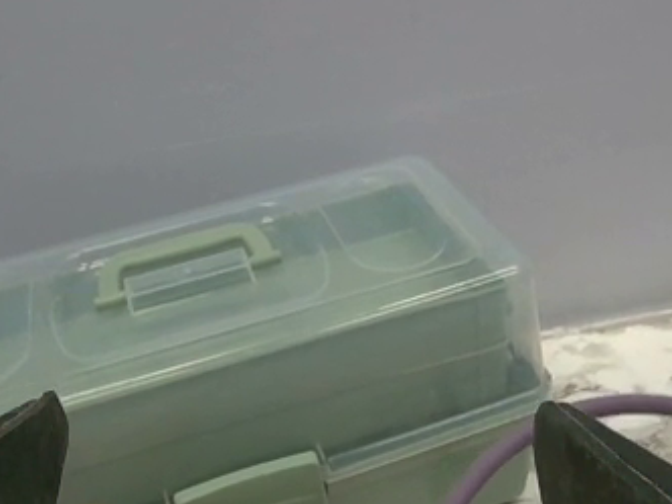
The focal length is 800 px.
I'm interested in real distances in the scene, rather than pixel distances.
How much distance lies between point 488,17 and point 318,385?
0.318 metres

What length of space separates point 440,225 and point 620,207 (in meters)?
0.252

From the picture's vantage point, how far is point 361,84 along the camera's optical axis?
0.626 m

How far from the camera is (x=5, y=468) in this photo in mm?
119

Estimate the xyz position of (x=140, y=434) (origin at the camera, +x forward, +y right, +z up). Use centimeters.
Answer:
(44.8, -11.2, -10.4)

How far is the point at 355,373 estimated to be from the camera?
47.7 centimetres

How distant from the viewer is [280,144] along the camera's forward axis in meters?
0.641

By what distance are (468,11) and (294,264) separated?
0.803 ft

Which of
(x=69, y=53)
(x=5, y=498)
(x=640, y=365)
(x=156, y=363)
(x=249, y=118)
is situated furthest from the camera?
(x=640, y=365)

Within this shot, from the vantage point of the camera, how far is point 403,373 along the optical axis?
1.607 ft

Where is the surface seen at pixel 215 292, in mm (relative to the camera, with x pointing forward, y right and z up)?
(497, -75, -26)

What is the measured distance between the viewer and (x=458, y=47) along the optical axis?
621 mm

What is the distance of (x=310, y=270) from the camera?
1.658ft

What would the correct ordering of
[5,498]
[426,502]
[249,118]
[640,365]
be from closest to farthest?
[5,498] → [426,502] → [249,118] → [640,365]

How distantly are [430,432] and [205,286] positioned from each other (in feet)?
0.561

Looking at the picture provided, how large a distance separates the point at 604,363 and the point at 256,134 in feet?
1.200

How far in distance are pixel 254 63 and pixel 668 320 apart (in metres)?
0.449

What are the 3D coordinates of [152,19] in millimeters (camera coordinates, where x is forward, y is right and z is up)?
(583, -131, 166)

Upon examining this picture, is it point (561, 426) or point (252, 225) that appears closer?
point (561, 426)

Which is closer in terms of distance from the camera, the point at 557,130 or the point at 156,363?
the point at 156,363

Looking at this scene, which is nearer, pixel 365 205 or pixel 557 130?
pixel 365 205

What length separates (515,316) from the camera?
50.4 cm

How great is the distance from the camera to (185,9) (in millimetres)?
583
